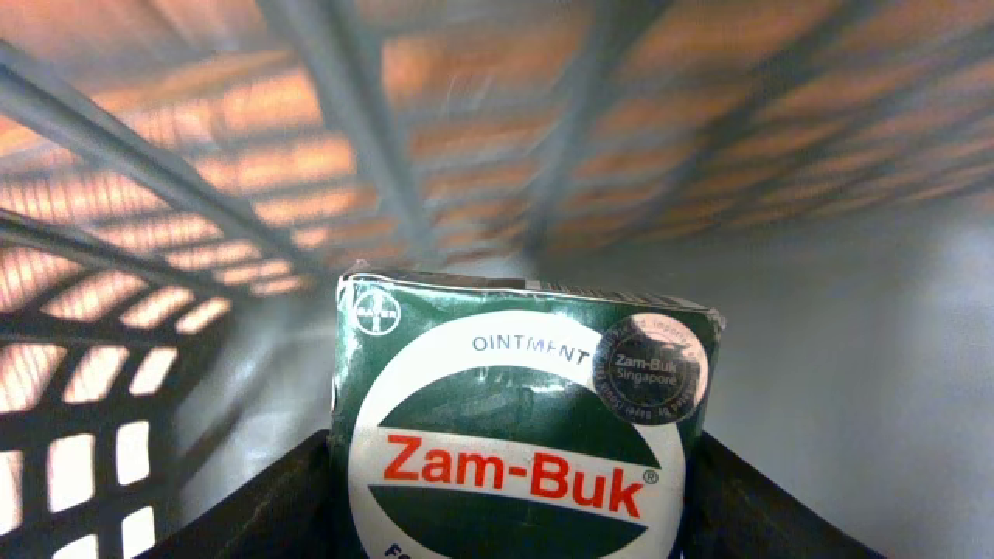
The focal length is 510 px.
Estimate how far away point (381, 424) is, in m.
0.079
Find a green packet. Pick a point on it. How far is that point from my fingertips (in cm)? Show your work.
Where the fingertips would meet: pixel (494, 459), depth ≈ 9.5 cm
Green packet: pixel (522, 385), depth ≈ 7.8 cm
Ahead = object depth - fingertip depth = 7.8 - 9.5 = -1.7 cm
Right of the fingertips ≈ 0.4 cm
Down from the fingertips ≈ -1.8 cm
Total distance = √(ahead² + right² + down²) = √((-1.7)² + 0.4² + (-1.8)²) = 2.5 cm
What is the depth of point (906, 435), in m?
0.223
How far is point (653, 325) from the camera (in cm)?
7.8
